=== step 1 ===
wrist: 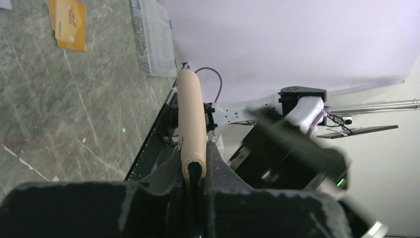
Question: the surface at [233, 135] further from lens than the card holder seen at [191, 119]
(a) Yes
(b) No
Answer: (a)

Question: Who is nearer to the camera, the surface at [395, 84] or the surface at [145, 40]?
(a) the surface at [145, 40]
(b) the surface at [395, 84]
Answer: (a)

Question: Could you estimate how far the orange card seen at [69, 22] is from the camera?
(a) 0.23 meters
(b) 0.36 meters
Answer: (b)

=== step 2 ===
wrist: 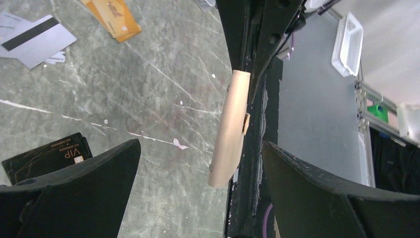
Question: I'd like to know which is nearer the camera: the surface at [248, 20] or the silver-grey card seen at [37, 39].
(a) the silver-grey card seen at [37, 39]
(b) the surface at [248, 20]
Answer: (b)

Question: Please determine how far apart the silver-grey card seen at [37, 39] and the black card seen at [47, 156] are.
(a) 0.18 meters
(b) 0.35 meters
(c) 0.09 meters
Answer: (a)

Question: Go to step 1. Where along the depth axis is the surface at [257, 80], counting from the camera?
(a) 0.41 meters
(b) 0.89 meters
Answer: (b)

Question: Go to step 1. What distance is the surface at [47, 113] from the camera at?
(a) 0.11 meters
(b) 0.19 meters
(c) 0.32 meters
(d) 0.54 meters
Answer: (c)

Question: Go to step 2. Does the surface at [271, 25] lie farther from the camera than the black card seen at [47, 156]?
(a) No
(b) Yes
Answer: (a)

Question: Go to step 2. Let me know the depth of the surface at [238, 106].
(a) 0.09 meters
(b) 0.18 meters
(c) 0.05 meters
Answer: (b)

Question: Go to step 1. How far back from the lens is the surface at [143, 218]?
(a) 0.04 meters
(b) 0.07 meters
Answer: (a)

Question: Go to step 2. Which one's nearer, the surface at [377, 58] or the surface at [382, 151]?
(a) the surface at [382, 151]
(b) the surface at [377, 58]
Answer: (a)

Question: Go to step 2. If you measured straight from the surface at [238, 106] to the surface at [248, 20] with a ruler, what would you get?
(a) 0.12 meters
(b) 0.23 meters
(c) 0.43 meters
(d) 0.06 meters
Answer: (d)

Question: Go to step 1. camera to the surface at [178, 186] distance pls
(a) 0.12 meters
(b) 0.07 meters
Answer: (b)

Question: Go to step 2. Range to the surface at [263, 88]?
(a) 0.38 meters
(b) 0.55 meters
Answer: (b)

